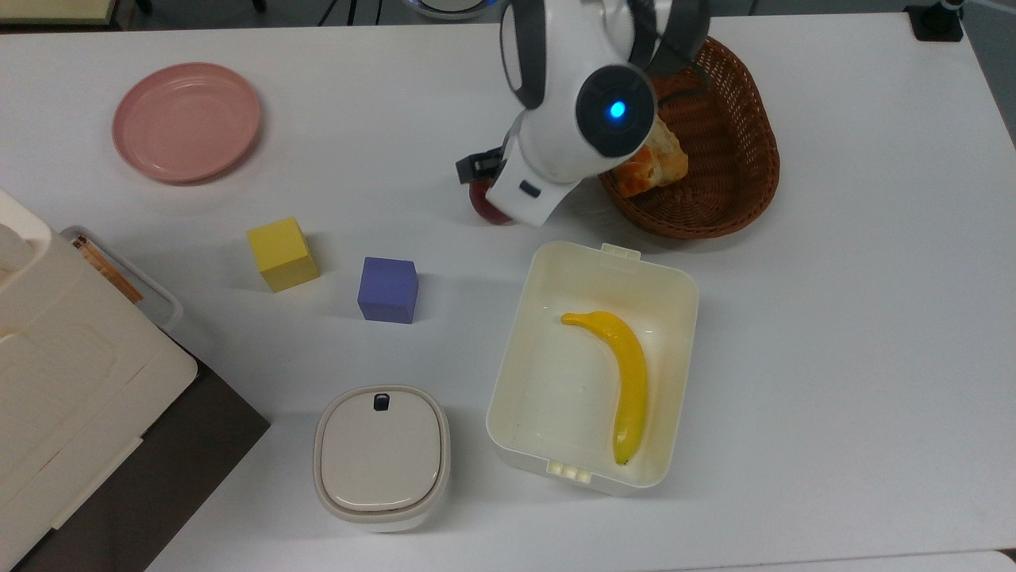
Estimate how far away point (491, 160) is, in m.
0.783
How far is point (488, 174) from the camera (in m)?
0.821
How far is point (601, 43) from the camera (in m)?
0.562
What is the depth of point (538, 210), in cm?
69.6
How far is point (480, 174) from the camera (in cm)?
77.7
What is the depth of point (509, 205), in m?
0.691
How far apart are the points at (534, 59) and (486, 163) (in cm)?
20.8
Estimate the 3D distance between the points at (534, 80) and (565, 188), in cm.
13.2
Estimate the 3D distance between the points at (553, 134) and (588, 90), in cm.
5.3
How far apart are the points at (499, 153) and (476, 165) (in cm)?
2.8
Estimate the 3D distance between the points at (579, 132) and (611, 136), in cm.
2.6
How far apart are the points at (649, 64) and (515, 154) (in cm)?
14.7
